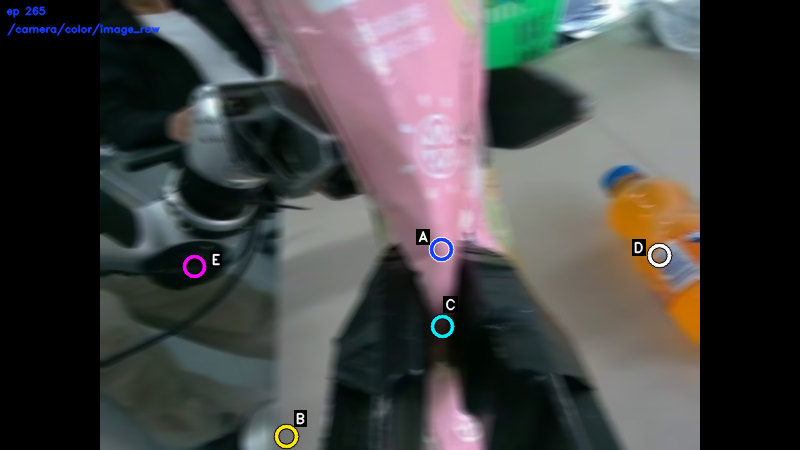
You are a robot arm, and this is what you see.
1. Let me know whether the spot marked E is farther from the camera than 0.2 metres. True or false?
true
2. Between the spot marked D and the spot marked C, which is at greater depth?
the spot marked D
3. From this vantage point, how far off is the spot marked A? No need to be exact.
about 0.06 metres
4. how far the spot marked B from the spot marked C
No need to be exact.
about 0.29 metres
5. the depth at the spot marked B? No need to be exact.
about 0.30 metres
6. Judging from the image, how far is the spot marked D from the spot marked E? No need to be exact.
about 0.36 metres
